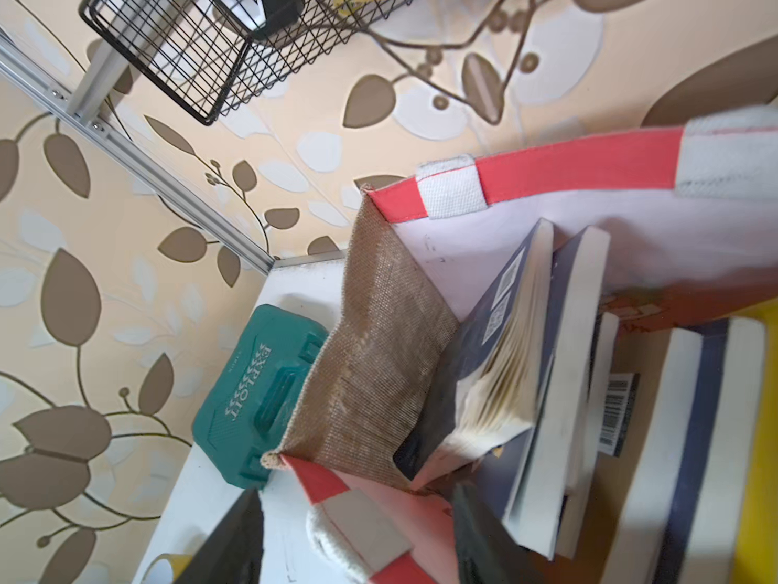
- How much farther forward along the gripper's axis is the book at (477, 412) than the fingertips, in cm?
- ~7 centimetres
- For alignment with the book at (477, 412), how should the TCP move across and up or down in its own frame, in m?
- Right: 0.06 metres, down: 0.03 metres
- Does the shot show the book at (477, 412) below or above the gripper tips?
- Above
